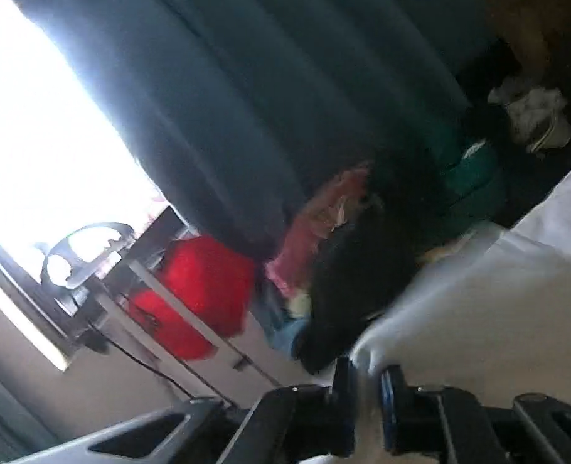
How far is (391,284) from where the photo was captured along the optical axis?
95.0cm

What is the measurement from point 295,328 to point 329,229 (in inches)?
13.14

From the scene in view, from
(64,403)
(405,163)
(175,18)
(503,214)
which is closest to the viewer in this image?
(503,214)

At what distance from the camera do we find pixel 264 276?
4.398 ft

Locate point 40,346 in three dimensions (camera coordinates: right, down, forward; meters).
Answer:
(-0.959, 0.412, 1.583)

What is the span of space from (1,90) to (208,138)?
89.8 cm

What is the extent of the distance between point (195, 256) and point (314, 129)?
0.54 m

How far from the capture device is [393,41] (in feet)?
4.45

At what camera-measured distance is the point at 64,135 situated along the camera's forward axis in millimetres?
1521

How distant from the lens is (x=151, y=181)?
1.41 m

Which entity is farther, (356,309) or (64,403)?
(64,403)

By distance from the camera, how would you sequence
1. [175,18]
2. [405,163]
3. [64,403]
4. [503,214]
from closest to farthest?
1. [503,214]
2. [405,163]
3. [175,18]
4. [64,403]

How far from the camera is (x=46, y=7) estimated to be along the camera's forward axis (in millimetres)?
1300

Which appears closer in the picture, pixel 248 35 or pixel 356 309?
pixel 356 309

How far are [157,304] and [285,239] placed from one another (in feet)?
1.28

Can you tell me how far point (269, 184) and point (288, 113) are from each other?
0.22 metres

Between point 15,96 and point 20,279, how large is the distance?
27.06 inches

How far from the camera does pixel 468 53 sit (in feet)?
4.51

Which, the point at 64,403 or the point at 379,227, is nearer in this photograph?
the point at 379,227

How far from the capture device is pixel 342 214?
103.8 centimetres

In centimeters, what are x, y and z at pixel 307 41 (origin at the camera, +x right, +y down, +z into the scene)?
(5.0, -58.4, 135.4)

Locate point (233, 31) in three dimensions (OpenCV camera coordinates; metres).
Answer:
(-0.178, -0.611, 1.340)

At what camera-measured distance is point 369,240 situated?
0.95 metres
